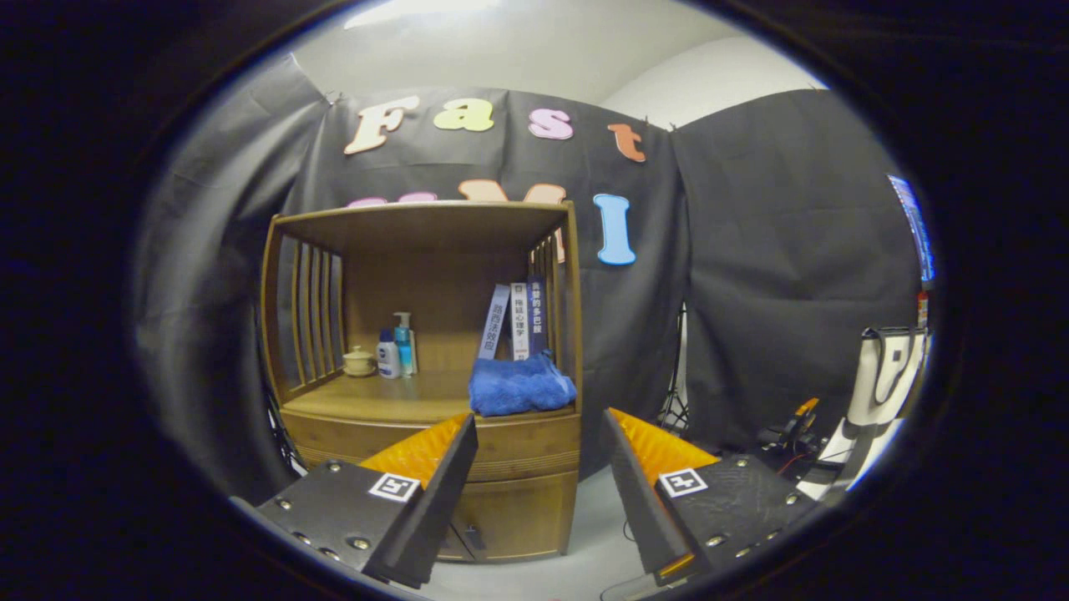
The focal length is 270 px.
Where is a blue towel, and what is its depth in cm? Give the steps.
Location: (514, 386)
Opposite edges: (468, 389), (570, 378)
Size in the image = sqrt((570 - 468)**2 + (389 - 378)**2) = 103 px
True size ~ 16.3 cm
Distance = focal length * true size / size in the image = 270 * 16.3 / 103 = 42.7 cm
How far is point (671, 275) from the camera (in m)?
1.01
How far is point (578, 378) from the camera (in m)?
0.43
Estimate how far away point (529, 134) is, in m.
0.82
